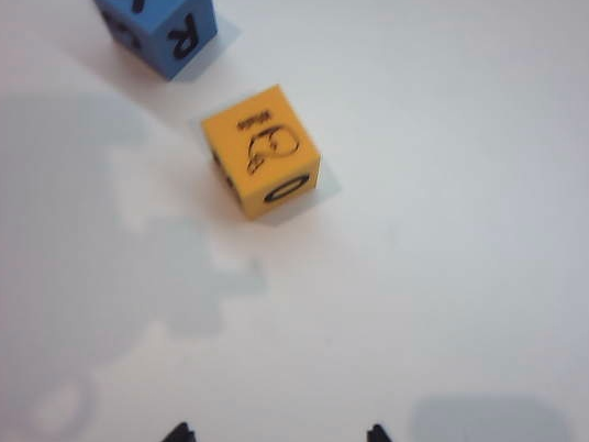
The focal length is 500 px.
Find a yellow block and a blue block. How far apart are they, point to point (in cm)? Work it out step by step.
Yellow block: pixel (260, 152), depth ≈ 27.5 cm
Blue block: pixel (160, 24), depth ≈ 28.9 cm
Gap across the image ≈ 9.6 cm
Depth gap = 28.9 - 27.5 = 1.4 cm
Straight-line distance = √(gap across the image² + depth gap²) = √(9.6² + 1.4²) = 9.7 cm
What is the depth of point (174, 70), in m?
0.329
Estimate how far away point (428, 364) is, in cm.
30.5
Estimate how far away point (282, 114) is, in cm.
28.2
